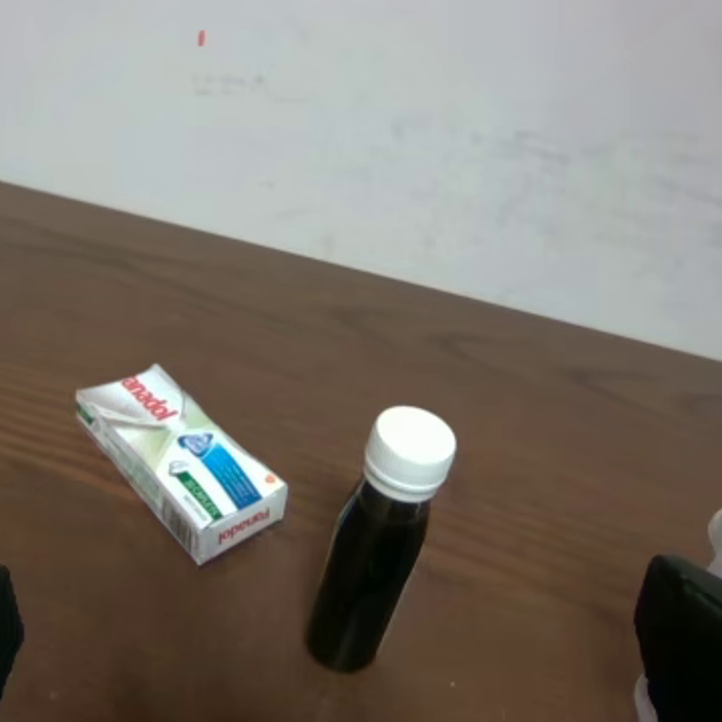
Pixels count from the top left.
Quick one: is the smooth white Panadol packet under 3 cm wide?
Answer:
no
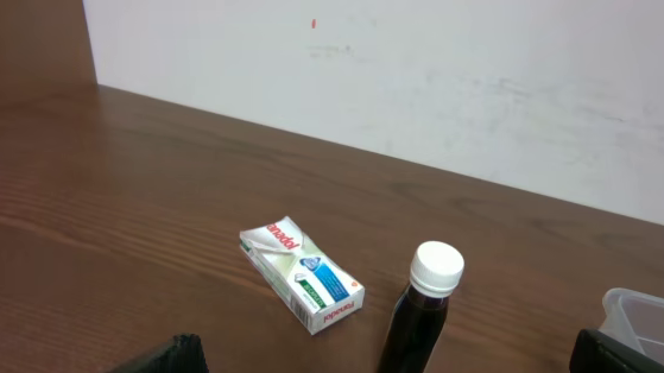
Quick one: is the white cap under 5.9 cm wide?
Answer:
yes
